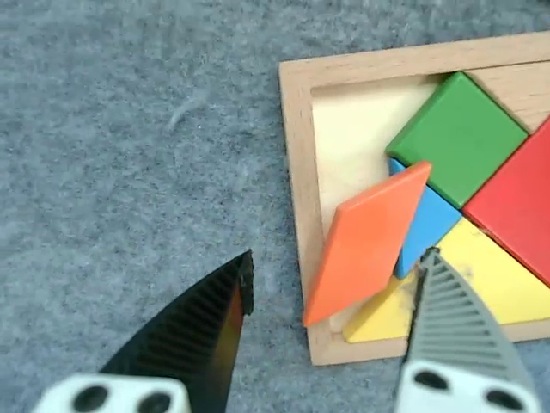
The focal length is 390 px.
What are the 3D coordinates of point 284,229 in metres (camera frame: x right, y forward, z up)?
(0.004, 0.154, -0.009)

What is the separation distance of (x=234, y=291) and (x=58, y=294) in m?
0.089

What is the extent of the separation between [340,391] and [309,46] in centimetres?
14.5

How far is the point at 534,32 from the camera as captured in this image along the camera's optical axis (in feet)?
0.450

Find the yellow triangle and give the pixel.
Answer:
(481,288)

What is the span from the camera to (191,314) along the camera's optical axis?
10.1 centimetres

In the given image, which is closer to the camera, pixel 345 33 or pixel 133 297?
pixel 345 33

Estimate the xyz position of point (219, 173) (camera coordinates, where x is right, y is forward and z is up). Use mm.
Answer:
(-21, 147, 13)

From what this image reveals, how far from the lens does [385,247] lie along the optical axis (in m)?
0.142

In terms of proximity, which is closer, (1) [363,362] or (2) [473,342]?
(2) [473,342]

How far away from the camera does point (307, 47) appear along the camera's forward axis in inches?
5.38

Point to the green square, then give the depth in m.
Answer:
(455, 132), 0.136 m

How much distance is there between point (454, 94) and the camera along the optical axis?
133 mm

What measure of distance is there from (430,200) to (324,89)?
56 mm

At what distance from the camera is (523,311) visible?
157mm

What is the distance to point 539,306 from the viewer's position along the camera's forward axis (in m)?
0.156

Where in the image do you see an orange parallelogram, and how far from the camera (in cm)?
(365, 242), 14.0 cm

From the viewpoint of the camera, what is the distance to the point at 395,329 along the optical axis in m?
0.157

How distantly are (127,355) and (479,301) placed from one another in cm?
8.4

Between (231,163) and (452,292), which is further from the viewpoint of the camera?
(231,163)
